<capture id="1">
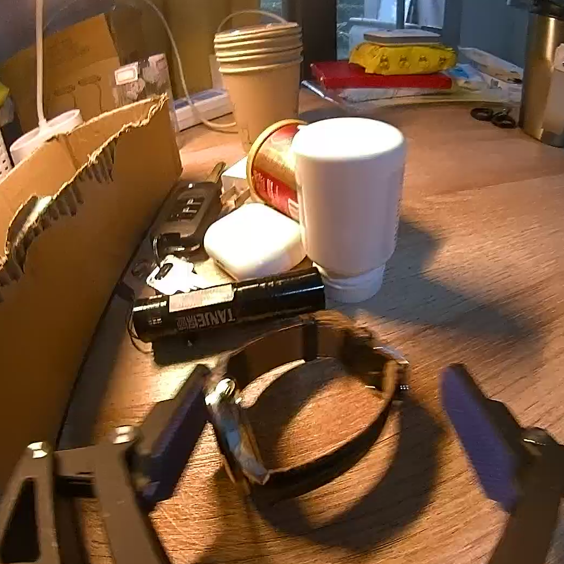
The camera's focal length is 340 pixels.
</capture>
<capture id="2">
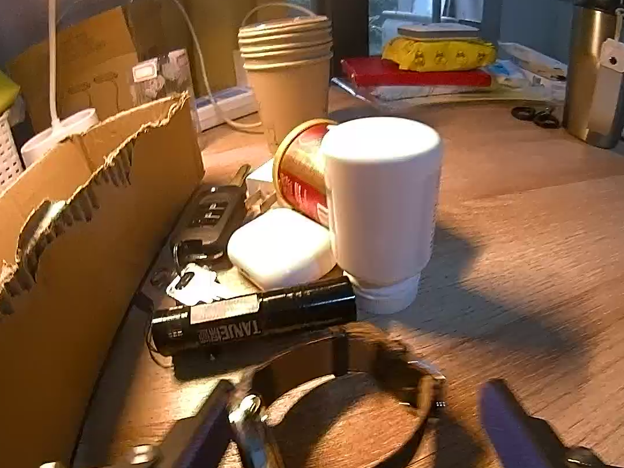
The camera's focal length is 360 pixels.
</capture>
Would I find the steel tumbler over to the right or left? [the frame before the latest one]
Right.

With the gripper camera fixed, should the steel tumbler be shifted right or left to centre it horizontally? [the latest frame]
Left.

